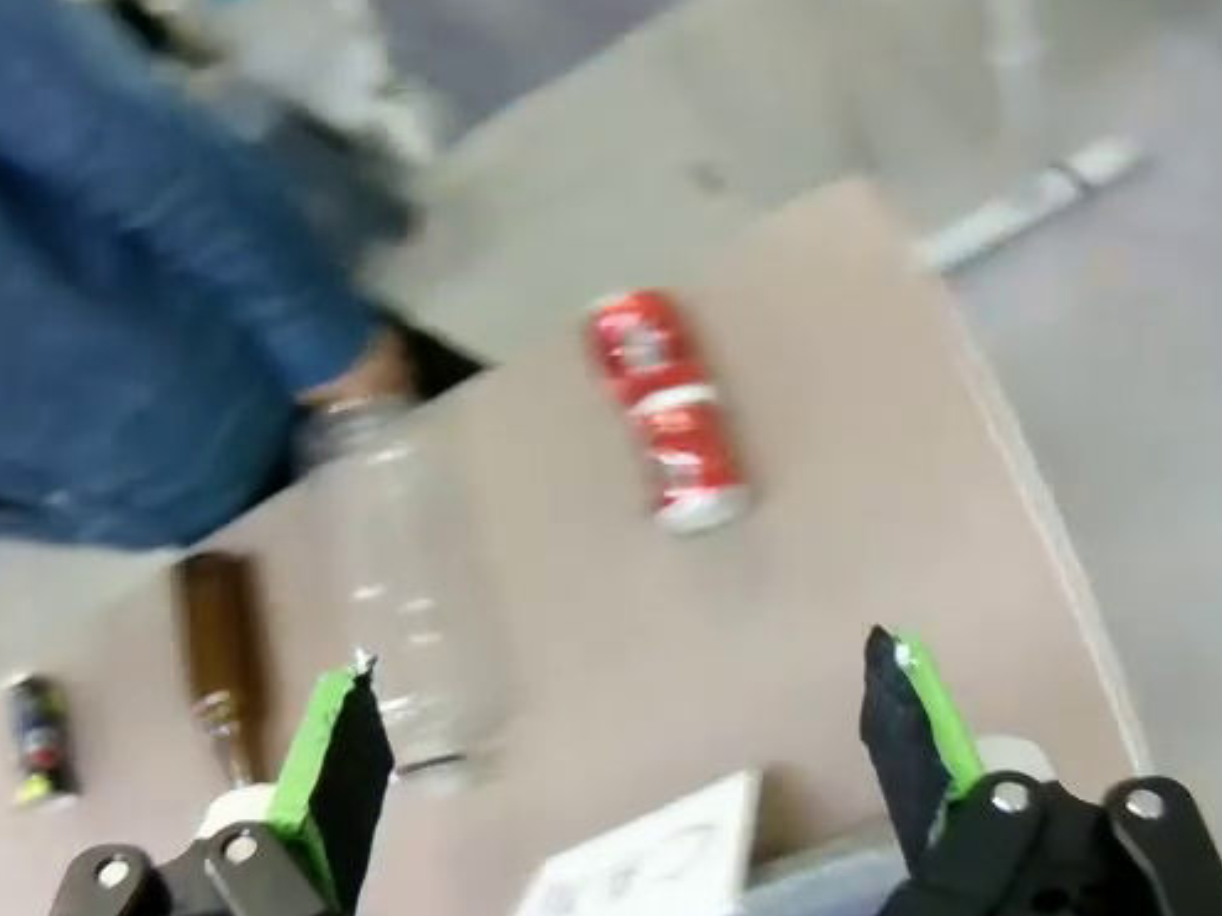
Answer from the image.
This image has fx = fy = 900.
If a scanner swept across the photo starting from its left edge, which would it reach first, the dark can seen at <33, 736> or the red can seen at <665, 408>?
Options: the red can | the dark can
the dark can
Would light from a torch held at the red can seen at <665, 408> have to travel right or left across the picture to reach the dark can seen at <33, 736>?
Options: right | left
left
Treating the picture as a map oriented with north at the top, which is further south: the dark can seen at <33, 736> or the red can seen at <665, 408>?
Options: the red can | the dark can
the dark can
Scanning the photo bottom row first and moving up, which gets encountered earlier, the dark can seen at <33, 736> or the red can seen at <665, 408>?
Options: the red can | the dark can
the dark can
